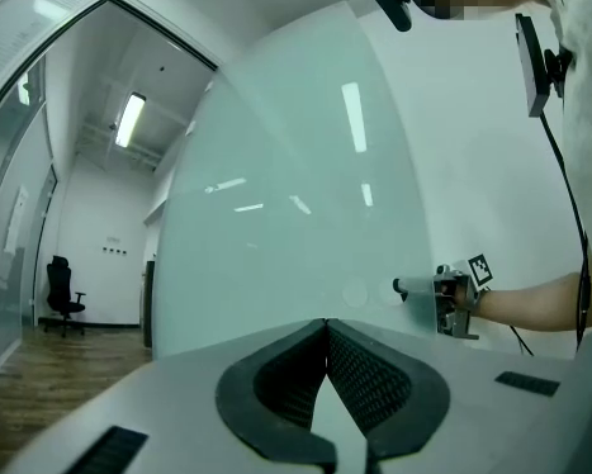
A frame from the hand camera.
The depth of the spot at x=363, y=389 is 0.07 m.
In this image, the spot at x=207, y=100 is behind the spot at x=167, y=242 by roughly 0.18 m.
The depth of the spot at x=151, y=209 minus the depth of the spot at x=197, y=75 comes out to 0.97 m.
The spot at x=169, y=169 is at a depth of 2.77 m.
The camera sees the spot at x=183, y=121 at a depth of 2.71 m.
Measured in 3D, the distance from the spot at x=197, y=75 to the spot at x=363, y=389 is 3.36 m.
